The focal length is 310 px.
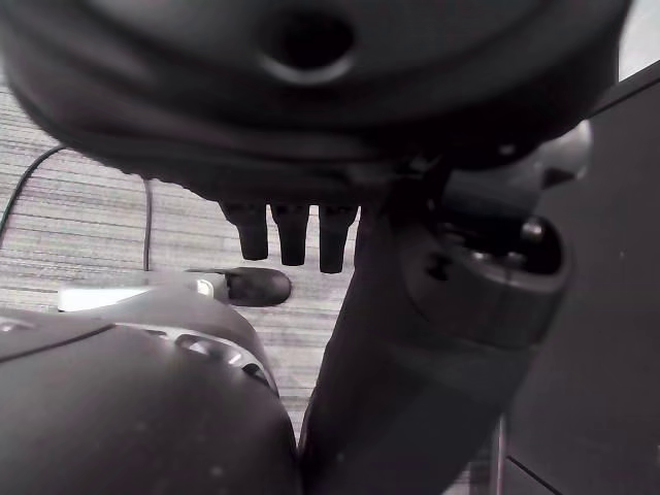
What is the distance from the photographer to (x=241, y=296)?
507mm

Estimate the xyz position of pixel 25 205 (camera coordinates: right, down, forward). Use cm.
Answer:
(-49.7, -8.3, 50.6)

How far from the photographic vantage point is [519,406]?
400 millimetres

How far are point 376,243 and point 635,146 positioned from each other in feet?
1.143

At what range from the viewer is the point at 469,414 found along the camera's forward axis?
0.065 m

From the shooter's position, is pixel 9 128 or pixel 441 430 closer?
pixel 441 430

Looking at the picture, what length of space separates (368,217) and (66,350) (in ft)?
0.355

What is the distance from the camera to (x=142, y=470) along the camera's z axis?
78 millimetres

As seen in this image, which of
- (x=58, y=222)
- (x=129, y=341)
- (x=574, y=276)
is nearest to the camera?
(x=129, y=341)

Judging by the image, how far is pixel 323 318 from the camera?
0.631 metres

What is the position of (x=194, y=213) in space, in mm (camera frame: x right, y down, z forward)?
(-234, -74, 538)

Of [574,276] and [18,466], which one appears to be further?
[574,276]

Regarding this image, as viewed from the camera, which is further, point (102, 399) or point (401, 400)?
point (102, 399)

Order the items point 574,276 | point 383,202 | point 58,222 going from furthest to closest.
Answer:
point 58,222
point 574,276
point 383,202

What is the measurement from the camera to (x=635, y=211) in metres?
0.273

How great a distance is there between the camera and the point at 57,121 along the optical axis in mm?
61

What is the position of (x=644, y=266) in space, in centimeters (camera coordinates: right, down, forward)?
(26.9, 0.8, 26.5)

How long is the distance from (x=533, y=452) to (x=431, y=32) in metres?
0.483

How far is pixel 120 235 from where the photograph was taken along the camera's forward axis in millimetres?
517

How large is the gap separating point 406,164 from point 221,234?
523 millimetres

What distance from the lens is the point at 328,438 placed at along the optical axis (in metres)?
0.084

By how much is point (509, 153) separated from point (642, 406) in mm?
347

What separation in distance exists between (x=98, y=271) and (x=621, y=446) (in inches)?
27.23
